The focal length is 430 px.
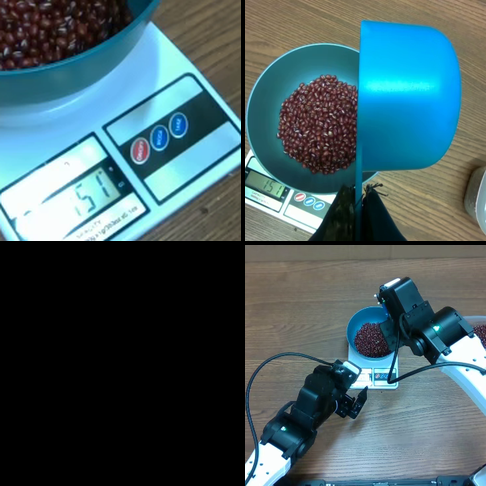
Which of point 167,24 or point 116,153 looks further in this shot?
point 167,24

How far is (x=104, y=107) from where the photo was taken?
260 millimetres

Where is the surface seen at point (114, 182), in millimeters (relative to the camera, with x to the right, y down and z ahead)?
(-4, 35, 243)

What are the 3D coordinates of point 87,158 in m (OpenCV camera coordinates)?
(-0.019, 0.022, 0.247)

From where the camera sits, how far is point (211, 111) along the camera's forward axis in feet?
0.873

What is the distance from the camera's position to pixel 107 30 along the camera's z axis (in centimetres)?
24.7

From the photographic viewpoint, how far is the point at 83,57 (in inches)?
7.01

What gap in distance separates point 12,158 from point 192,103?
0.113 m

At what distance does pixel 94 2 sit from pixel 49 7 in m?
0.027

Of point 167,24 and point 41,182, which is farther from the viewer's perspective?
point 167,24

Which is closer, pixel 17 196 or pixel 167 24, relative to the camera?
pixel 17 196

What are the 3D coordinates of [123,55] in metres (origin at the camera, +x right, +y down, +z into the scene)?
(0.001, -0.032, 0.210)

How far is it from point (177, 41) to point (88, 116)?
0.097 metres

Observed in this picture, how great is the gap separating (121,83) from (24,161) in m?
0.077

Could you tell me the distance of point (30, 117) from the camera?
0.773 feet

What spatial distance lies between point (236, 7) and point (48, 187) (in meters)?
0.198

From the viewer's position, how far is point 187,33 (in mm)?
315

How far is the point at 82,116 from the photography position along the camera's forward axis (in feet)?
0.841

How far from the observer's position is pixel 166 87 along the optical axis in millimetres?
268

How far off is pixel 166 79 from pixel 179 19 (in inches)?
2.84

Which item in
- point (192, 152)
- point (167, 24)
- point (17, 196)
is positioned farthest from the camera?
point (167, 24)

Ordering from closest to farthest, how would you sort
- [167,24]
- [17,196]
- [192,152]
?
[17,196] → [192,152] → [167,24]

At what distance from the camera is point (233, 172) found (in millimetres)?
269
